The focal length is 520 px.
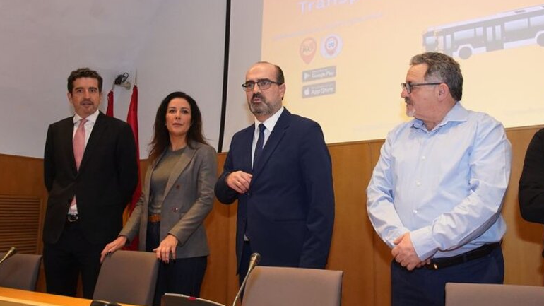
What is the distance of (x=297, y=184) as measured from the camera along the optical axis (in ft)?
7.85

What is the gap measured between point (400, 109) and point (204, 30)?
226 centimetres

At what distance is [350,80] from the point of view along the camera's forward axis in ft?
11.8

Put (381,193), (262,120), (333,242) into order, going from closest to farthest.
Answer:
1. (381,193)
2. (262,120)
3. (333,242)

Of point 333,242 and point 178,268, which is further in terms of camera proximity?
point 333,242

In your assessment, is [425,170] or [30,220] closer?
[425,170]

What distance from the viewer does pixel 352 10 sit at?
11.9 ft

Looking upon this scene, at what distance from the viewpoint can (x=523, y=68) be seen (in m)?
2.85

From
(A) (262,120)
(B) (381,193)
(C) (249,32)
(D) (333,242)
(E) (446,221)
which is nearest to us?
(E) (446,221)

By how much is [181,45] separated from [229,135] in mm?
1148

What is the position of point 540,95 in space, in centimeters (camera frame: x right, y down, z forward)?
(154, -33, 278)

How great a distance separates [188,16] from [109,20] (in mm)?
711

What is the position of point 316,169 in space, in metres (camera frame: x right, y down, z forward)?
(0.21, 0.08, 2.34)

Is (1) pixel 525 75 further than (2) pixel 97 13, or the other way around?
(2) pixel 97 13

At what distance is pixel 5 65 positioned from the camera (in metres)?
4.53

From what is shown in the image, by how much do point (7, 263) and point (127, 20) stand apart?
9.57 ft

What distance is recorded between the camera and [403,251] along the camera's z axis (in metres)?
1.82

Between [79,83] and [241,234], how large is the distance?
1.61 meters

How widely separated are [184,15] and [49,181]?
7.41 ft

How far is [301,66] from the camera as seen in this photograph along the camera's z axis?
3.86 meters

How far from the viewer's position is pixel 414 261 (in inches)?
71.0

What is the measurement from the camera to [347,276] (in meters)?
3.43

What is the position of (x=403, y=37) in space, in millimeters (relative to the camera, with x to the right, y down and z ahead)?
(890, -778, 3372)
